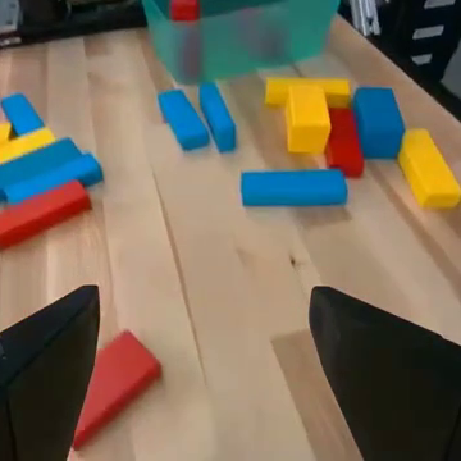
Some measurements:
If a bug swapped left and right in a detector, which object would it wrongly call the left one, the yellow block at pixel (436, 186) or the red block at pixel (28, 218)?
The yellow block
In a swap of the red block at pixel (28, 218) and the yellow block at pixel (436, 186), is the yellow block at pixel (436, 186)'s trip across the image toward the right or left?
Left
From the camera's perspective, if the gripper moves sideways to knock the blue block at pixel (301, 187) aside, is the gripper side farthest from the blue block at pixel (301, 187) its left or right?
Left
